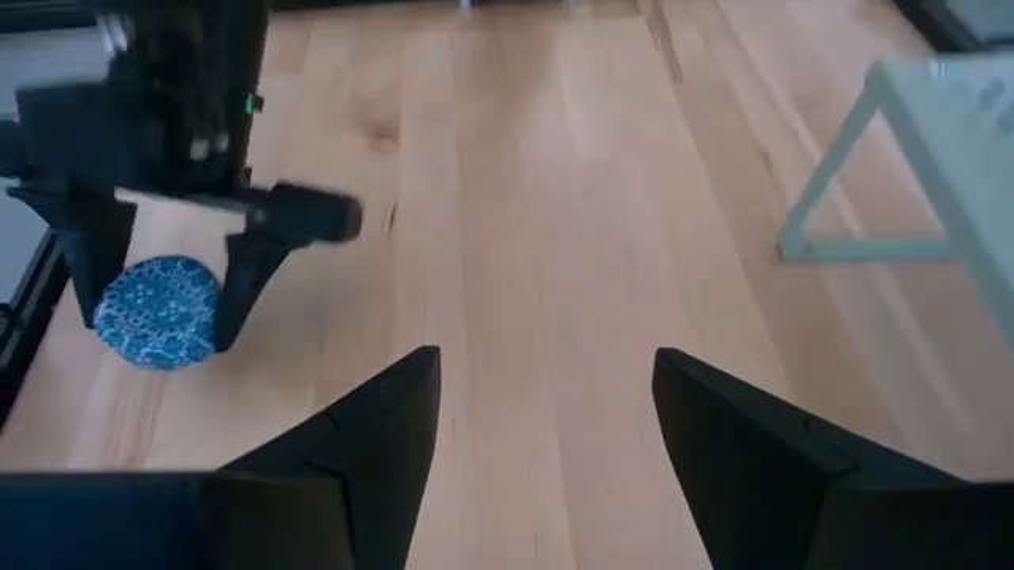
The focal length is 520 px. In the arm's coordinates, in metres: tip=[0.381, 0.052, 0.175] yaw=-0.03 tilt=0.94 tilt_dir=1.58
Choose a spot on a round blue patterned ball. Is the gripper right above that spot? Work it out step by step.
Round blue patterned ball: at (160, 300)
Spot straight below the gripper: (547, 515)
Gap right in the image ≈ -0.214 m
Gap up in the image ≈ 0.106 m
Image right, in the arm's axes = (cos(yaw), sin(yaw)) = (cos(-0.03), sin(-0.03)) = (1.000, -0.030)
Image up, in the arm's axes = (-sin(yaw), cos(yaw)) = (0.030, 1.000)
Move = gap right * image right + gap up * image up = -0.214 * (1.000, -0.030) + 0.106 * (0.030, 1.000) = (-0.211, 0.112) m
Target = tip + move = (0.381, 0.052) + (-0.211, 0.112) = (0.170, 0.164) m
Distance to move = sqrt((-0.211)^2 + 0.112^2) = 0.239 m
Lined up (within 0.02 m)? 0.239 >= 0.02, so no
